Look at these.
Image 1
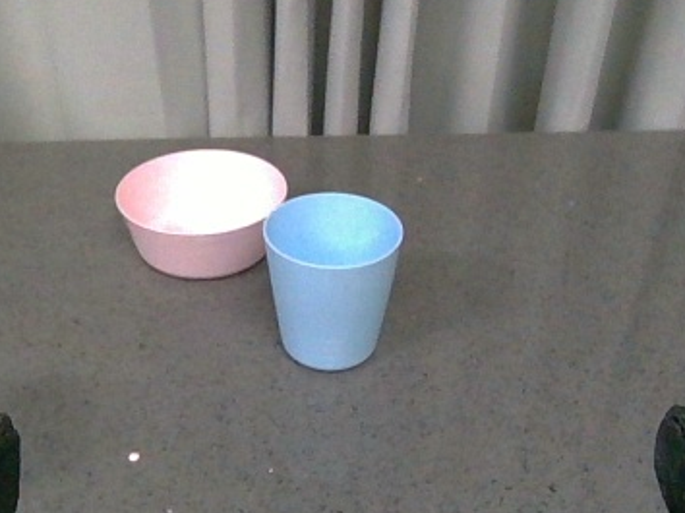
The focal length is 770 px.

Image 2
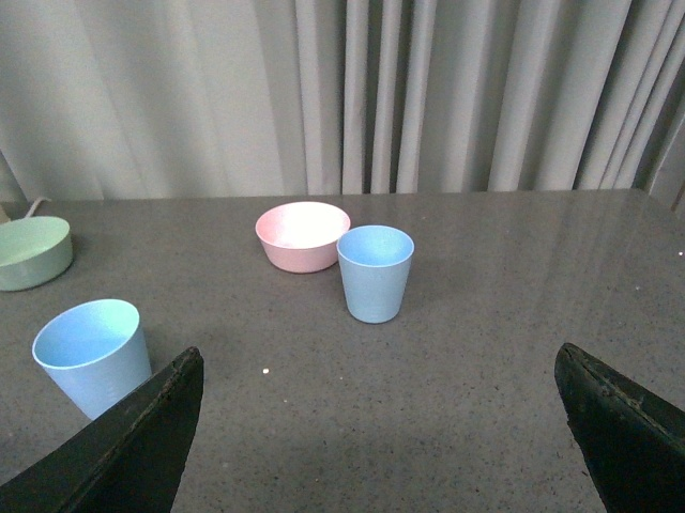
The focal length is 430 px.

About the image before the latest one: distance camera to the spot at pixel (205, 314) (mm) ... 492
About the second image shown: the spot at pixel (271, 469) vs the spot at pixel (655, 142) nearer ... spot at pixel (271, 469)
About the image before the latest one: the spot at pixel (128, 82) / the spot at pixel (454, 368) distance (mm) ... 411
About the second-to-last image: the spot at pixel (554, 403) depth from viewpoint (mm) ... 436
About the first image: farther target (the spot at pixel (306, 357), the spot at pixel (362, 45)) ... spot at pixel (362, 45)
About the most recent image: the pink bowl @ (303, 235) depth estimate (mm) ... 597
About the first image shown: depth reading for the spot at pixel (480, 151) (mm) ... 708
